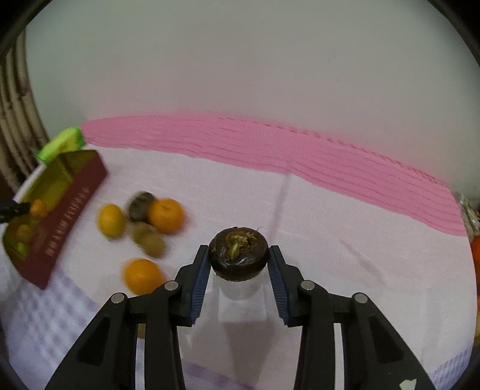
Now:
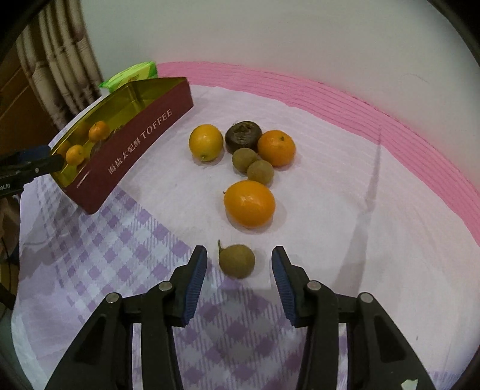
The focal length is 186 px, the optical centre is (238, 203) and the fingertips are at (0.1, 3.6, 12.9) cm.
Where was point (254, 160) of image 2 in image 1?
[145, 233]
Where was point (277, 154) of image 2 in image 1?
[162, 224]
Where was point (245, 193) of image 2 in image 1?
[135, 271]
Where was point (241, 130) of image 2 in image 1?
[135, 204]
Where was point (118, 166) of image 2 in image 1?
[53, 248]
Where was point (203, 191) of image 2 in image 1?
[113, 266]
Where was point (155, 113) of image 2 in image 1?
[75, 193]
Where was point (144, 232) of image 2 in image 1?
[79, 304]
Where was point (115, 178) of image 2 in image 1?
[53, 257]
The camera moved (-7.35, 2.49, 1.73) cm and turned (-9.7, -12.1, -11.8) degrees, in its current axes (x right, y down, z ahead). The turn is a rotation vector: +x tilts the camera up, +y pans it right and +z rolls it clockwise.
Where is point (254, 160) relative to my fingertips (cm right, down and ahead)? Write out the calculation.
Match in image 1: (145, 233)
Lens distortion: too large to triangulate
Estimated depth ~ 17.3 cm
Right of the camera = (x - centre x) * depth / focal length = (254 - 238) * 17.3 / 186 = 1.5 cm
Down from the camera = (y - centre y) * depth / focal length = (160 - 203) * 17.3 / 186 = -4.0 cm
Offset = (right, down, depth) - fingertips = (1.5, -4.0, 17.3) - (0.1, 3.6, 12.9) = (1.4, -7.6, 4.4) cm
Would the fingertips close on that exact spot? no
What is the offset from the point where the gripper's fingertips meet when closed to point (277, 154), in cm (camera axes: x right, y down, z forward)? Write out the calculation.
Match in image 1: (162, 224)
Lens distortion: too large to triangulate
Estimated depth ~ 17.1 cm
Right of the camera ~ 3.7 cm
Down from the camera ~ -4.7 cm
Offset = (right, down, depth) - fingertips = (3.7, -4.7, 17.1) - (0.1, 3.6, 12.9) = (3.6, -8.3, 4.2) cm
Would the fingertips close on that exact spot? no
